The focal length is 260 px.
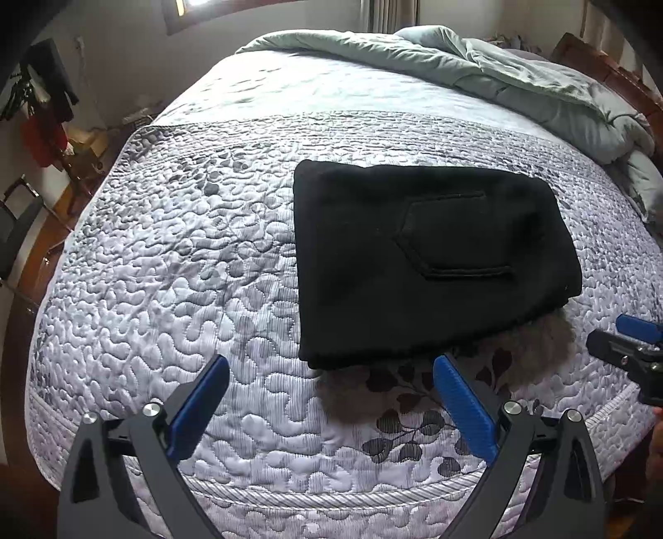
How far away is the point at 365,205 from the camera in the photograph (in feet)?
0.781

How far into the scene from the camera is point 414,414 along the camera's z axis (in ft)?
0.599

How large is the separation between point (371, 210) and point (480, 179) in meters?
0.135

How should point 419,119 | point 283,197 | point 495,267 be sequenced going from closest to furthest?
point 495,267
point 283,197
point 419,119

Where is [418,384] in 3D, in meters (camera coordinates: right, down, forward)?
(0.074, 0.087, 0.194)

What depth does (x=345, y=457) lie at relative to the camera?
0.548 ft

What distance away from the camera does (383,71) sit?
66.1 cm

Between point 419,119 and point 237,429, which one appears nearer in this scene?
point 237,429

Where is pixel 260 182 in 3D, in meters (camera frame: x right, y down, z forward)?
(-0.095, -0.135, 0.319)

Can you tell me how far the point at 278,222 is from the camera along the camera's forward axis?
10.98 inches

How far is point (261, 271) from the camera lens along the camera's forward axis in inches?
9.74

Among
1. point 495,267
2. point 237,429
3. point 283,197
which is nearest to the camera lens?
point 237,429

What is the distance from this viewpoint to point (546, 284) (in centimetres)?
17.8

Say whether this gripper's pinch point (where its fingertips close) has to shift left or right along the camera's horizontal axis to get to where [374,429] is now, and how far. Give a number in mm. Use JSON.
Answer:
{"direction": "right", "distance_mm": 35}

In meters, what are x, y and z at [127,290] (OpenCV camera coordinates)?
(-0.245, 0.010, 0.236)

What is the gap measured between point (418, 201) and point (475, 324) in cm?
13.1

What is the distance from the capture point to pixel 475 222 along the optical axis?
0.215 meters

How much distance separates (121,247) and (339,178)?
31.7cm

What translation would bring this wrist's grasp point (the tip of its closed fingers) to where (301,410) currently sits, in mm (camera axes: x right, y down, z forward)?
(-23, 67, 53)

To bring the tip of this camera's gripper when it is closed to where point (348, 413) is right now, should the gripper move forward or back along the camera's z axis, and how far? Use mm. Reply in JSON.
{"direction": "forward", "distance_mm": 53}

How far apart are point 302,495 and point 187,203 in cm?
36.7

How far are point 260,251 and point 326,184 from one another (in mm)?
97

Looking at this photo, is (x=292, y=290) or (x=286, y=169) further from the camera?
(x=286, y=169)

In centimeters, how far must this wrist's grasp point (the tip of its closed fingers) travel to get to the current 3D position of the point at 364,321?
5.8

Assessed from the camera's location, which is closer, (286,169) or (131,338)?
(131,338)

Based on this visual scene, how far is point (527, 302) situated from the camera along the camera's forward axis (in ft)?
0.585

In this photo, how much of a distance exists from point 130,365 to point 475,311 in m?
0.329
